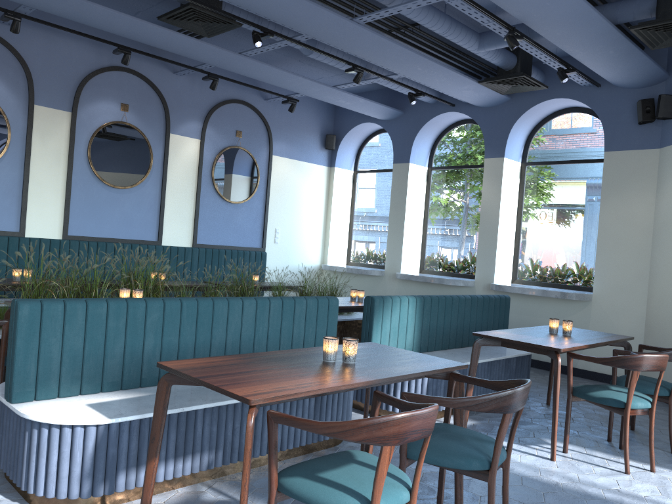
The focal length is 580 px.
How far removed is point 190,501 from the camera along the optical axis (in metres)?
2.91

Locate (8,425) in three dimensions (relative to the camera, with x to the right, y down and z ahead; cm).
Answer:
(-163, 86, 289)

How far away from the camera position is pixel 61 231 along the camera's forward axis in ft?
22.9

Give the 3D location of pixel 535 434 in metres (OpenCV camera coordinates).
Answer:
(1.54, 1.41, 4.50)

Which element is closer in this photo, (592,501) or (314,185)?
(592,501)

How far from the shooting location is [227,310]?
3.64 m

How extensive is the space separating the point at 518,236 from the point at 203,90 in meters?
4.88

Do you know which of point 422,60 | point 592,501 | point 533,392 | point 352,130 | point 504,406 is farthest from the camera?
point 352,130

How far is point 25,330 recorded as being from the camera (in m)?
2.81

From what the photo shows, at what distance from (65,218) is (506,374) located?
5322mm

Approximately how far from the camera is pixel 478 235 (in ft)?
28.0

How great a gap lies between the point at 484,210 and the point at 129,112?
16.0 feet

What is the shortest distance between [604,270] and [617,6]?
9.58 ft

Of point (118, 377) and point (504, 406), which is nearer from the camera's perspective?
point (504, 406)

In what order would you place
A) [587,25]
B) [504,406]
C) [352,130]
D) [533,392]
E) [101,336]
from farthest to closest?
[352,130] > [533,392] > [587,25] > [101,336] > [504,406]

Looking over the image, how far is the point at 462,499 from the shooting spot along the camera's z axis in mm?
3110

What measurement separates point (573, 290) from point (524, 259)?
816mm

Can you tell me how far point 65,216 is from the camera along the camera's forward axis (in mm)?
6999

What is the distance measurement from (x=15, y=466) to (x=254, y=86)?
639 centimetres

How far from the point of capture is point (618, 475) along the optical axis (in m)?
3.74

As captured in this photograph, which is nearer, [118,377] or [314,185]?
[118,377]

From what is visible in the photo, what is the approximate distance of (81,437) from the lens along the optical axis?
2.67m

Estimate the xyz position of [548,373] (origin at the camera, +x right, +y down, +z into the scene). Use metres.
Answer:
(2.55, 1.46, 6.98)
